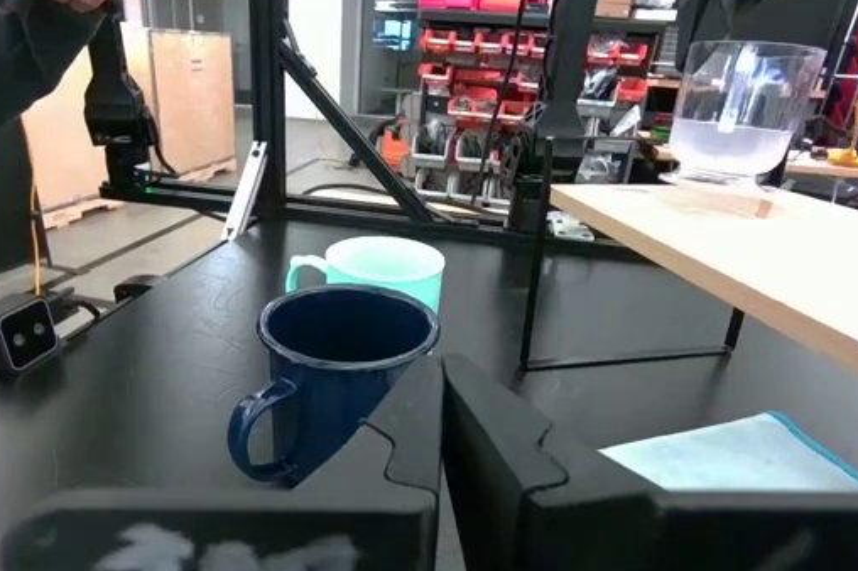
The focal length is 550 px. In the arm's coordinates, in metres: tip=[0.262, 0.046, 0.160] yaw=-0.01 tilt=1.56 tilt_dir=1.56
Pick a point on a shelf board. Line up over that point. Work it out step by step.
Shelf board: pixel (787, 266)
Spot straight below the gripper: below the image
Error right in the image ~ 0.183 m
Error up in the image ~ 0.148 m
Image right, in the arm's axes = (cos(yaw), sin(yaw)) = (cos(-0.01), sin(-0.01)) = (1.000, -0.010)
Image up, in the arm's axes = (-sin(yaw), cos(yaw)) = (0.010, 1.000)
Move = error right * image right + error up * image up = 0.183 * (1.000, -0.010) + 0.148 * (0.010, 1.000) = (0.184, 0.146) m
New position = tip + move = (0.262, 0.046) + (0.184, 0.146) = (0.446, 0.192) m
Distance to move = sqrt(0.184**2 + 0.146**2) = 0.235 m
Lined up before moving (within 0.02 m)? 0.235 >= 0.02, so no
